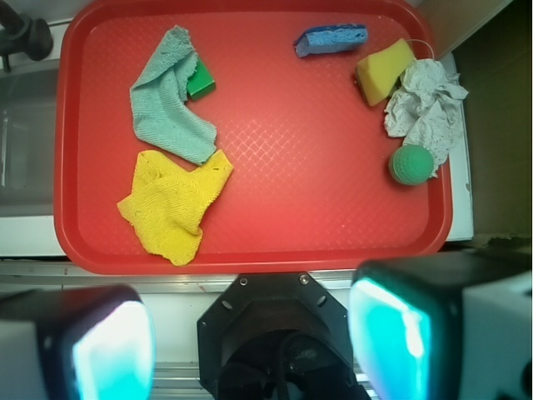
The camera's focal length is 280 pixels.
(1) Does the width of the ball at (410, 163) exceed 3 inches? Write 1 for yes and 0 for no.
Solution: 0
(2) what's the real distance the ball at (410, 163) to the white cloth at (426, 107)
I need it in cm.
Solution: Approximately 6.7 centimeters
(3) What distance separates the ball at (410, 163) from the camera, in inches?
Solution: Approximately 10.4 inches
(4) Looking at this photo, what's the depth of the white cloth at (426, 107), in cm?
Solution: Approximately 27.4 centimeters
